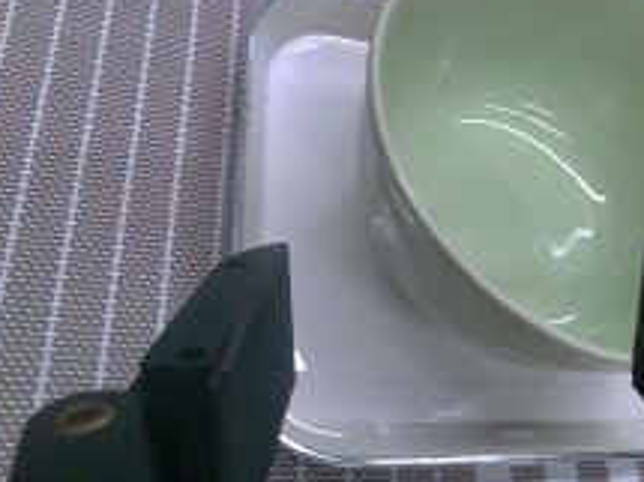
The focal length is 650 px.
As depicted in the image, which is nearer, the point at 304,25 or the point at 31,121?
the point at 31,121

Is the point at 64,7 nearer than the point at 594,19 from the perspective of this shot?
No

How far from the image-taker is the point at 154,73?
20.6 centimetres

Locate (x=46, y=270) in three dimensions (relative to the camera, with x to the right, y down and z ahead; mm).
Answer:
(-70, 8, 176)

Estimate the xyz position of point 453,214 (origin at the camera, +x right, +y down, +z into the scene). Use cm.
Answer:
(4.2, -0.9, 20.4)

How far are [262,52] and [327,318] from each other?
0.088 meters

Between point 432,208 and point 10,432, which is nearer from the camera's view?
point 10,432

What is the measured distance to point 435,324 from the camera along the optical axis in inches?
7.61

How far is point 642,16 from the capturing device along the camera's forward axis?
18.3cm

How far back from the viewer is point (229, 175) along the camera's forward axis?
0.199 m

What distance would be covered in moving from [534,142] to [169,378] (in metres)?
0.176

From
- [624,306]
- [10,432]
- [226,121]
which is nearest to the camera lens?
[10,432]

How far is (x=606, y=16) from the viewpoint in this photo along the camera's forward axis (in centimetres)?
18.6

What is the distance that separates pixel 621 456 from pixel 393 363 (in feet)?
0.239

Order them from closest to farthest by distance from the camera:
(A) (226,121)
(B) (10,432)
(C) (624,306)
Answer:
1. (B) (10,432)
2. (C) (624,306)
3. (A) (226,121)

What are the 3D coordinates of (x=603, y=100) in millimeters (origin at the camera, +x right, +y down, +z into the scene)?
(91, -46, 201)

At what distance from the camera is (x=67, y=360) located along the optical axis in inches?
6.64

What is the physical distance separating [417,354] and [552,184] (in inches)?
3.08

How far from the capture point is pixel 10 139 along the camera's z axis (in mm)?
187

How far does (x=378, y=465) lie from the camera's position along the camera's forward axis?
0.522 feet

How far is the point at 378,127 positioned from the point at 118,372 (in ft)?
0.300

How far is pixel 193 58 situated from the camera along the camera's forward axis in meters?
0.212
